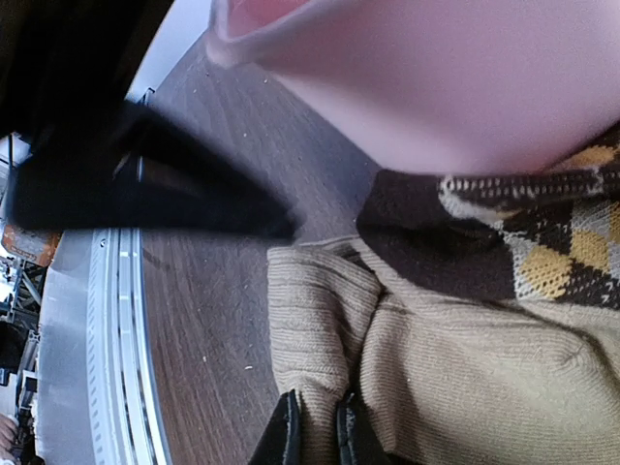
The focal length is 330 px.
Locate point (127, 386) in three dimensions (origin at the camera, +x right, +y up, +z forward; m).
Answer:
(-0.135, -0.112, 0.191)

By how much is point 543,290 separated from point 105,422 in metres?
0.297

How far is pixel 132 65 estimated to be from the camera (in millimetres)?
83

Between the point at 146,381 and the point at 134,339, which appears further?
the point at 134,339

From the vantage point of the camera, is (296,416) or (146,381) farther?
(146,381)

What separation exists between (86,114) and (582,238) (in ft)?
0.403

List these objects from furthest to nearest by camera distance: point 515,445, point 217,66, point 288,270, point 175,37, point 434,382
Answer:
1. point 175,37
2. point 217,66
3. point 288,270
4. point 434,382
5. point 515,445

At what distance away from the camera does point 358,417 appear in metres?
0.073

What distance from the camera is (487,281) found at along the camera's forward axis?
0.079 m

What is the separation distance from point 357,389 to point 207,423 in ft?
0.302

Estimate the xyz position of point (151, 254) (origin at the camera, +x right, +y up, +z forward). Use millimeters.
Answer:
(-125, -18, 231)

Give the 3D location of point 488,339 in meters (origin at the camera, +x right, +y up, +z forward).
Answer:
(0.046, -0.029, 0.075)

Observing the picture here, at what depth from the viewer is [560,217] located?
68mm

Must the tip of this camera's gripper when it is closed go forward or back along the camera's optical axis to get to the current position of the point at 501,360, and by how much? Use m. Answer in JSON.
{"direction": "back", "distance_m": 0.021}

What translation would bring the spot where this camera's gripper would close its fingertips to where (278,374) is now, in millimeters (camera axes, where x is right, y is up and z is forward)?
(-13, 10, 2)

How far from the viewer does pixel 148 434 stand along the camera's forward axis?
0.520 ft

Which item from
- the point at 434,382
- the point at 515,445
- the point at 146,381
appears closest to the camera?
the point at 515,445

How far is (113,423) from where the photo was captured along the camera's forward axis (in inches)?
7.36

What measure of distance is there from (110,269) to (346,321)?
0.921 feet

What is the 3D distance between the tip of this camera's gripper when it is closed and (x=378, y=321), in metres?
0.032

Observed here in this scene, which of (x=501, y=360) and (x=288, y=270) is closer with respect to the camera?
(x=501, y=360)

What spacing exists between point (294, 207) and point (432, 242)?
73mm

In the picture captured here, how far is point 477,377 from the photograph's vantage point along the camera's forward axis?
7.5 centimetres

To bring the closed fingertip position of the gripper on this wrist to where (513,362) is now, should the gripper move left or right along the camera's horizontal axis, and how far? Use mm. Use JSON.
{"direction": "right", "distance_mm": 49}

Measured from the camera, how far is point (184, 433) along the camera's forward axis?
14.1 centimetres

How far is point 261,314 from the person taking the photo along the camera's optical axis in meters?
0.138

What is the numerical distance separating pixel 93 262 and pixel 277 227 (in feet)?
1.189
